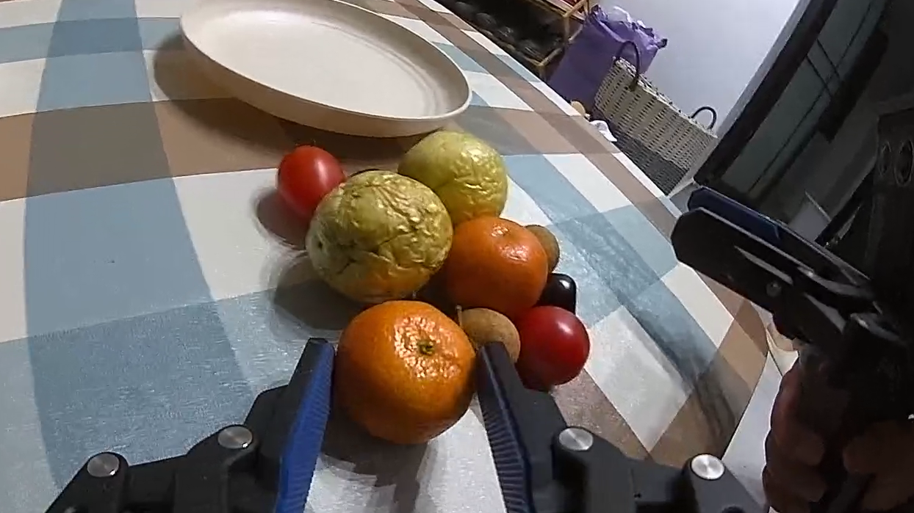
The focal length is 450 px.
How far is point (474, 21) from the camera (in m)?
1.891
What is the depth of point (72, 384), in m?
0.107
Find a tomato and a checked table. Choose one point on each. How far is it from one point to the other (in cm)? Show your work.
Tomato: at (311, 180), depth ≈ 18.6 cm
Checked table: at (70, 245), depth ≈ 14.0 cm
Offset in the image plane ≈ 9.4 cm
Depth offset = 18.6 − 14.0 = 4.6 cm
Distance = √(offset in the image plane² + depth offset²) = √(9.4² + 4.6²) = 10.5 cm
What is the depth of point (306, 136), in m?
0.252
